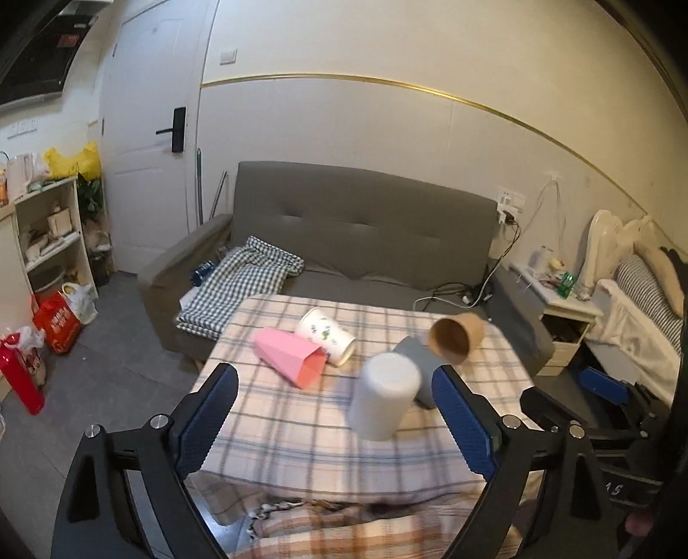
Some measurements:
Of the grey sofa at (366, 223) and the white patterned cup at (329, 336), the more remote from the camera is the grey sofa.
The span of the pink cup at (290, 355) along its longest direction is 11.3 cm.
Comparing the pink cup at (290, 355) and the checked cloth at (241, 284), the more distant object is the checked cloth.
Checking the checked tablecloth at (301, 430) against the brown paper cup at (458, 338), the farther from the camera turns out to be the brown paper cup.
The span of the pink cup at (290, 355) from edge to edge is 6.0 cm.
